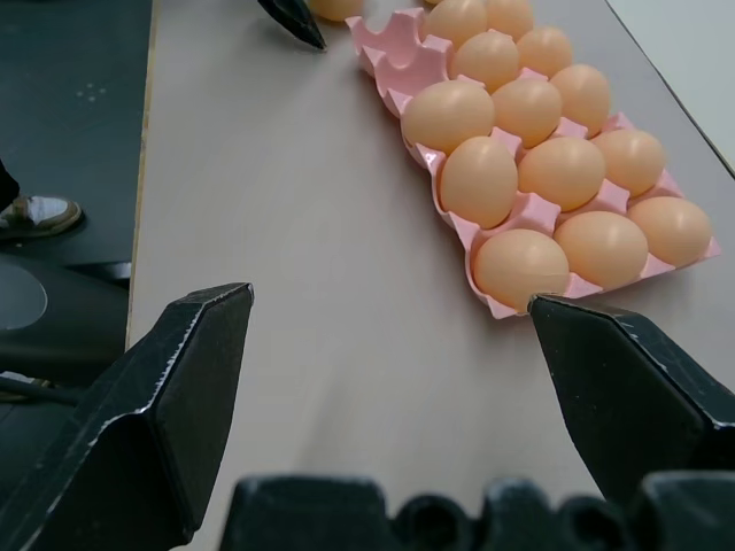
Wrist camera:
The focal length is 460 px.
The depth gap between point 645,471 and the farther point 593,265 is 14 cm.
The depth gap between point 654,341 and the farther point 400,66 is 22 cm.
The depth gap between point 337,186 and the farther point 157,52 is 5 cm.
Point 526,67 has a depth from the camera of 28 cm.
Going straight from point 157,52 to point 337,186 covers 17 cm.
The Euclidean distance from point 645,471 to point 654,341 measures 2 cm.
